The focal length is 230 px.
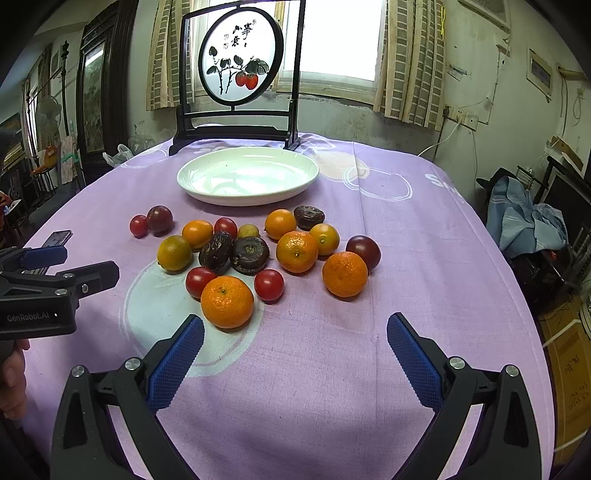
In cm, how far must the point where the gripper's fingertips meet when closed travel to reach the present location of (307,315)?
7.9

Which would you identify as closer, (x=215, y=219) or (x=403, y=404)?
(x=403, y=404)

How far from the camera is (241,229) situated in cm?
26.6

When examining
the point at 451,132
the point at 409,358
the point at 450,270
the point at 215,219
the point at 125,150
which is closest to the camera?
the point at 409,358

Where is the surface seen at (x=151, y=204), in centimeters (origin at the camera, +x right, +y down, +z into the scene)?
(-25.5, -8.4, 33.6)

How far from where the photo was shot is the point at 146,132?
1.20 meters

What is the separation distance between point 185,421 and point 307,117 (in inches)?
49.38

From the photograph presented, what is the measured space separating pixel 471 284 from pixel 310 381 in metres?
0.24

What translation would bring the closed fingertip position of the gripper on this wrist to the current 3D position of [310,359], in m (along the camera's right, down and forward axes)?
(0.010, 0.051, 0.042)

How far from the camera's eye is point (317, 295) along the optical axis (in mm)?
225

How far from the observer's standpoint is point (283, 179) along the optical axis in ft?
1.34

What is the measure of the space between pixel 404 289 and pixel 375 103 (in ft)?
3.20

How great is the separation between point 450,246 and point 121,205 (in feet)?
1.89

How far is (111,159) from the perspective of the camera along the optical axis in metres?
0.93

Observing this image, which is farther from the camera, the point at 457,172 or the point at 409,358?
the point at 457,172

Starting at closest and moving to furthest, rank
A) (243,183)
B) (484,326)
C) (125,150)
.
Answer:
(484,326) < (243,183) < (125,150)

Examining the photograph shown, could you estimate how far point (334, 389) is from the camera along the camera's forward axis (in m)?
0.15

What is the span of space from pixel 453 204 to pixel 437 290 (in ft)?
0.93

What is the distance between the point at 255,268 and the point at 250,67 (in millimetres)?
510

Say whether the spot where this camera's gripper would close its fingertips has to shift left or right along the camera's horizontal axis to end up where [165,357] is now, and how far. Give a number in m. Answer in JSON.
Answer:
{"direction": "left", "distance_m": 0.052}

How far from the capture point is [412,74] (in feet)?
2.11

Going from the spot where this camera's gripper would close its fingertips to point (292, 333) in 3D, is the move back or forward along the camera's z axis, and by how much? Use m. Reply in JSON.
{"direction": "forward", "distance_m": 0.060}

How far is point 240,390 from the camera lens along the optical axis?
14.6 cm

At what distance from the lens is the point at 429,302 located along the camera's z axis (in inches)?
8.52

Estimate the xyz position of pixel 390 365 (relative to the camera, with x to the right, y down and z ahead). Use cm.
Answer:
(8.0, 9.8, 16.6)

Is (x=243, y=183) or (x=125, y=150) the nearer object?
(x=243, y=183)

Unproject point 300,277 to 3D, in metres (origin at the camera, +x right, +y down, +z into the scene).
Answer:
(0.004, 0.028, 0.241)
